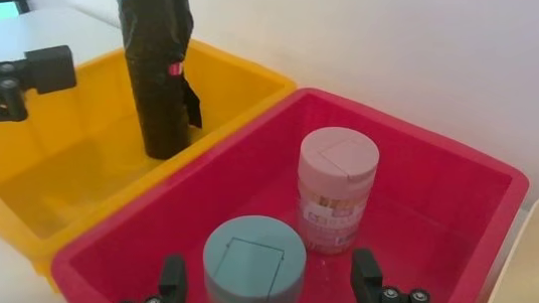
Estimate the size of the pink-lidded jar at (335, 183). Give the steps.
Physical size: about 8.8 cm
Edge pixels: (328, 252), (342, 127)
Size in pixels = sqrt((342 - 328)^2 + (252 - 127)^2) = 126 px
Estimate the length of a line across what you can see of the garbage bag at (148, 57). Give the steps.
Physical size: about 4.5 cm
Edge pixels: (127, 61), (185, 53)
Size in pixels = sqrt((185 - 127)^2 + (61 - 53)^2) = 59 px
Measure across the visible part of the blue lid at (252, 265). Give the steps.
Physical size: about 4.6 cm
Edge pixels: (204, 265), (304, 265)
Size in pixels = 304 - 204 = 100 px
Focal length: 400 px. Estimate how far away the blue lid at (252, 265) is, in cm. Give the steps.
Distance = focal length * physical size / size in pixels = 400 * 4.6 / 100 = 18.4 cm
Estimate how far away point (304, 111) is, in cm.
33.0
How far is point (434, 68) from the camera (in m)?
0.327
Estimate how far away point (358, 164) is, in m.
0.239
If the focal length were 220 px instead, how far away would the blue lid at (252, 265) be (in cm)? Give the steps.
Distance = focal length * physical size / size in pixels = 220 * 4.6 / 100 = 10.1 cm
